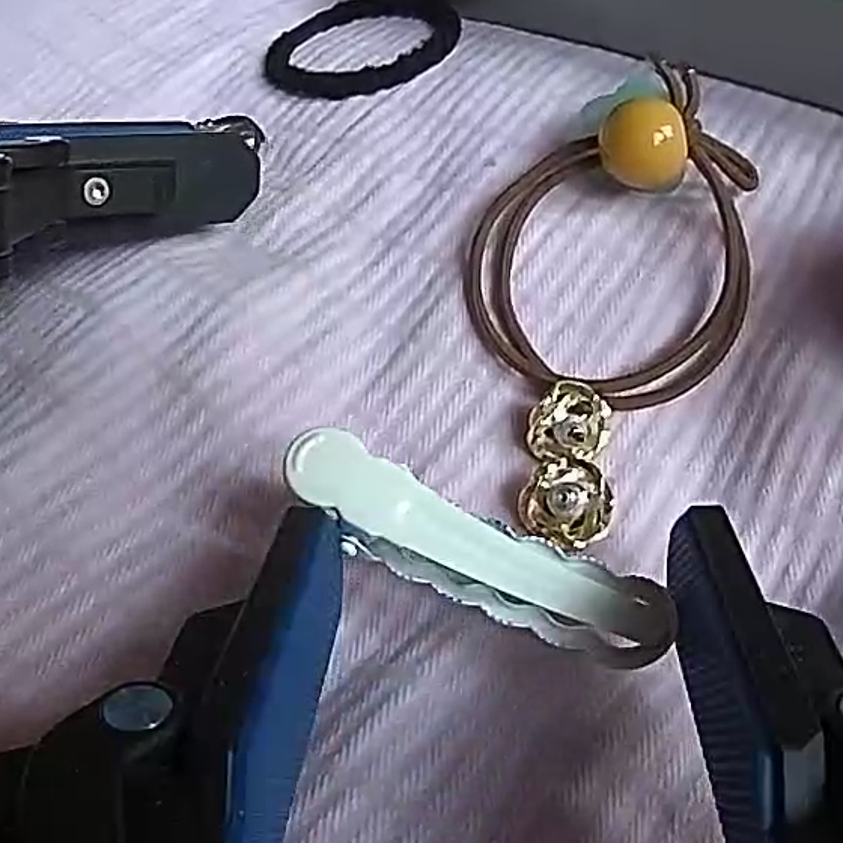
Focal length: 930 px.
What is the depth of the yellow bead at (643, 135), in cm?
18.0
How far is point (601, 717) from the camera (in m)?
0.114
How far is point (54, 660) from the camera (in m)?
0.109
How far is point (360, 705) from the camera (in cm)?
11.6
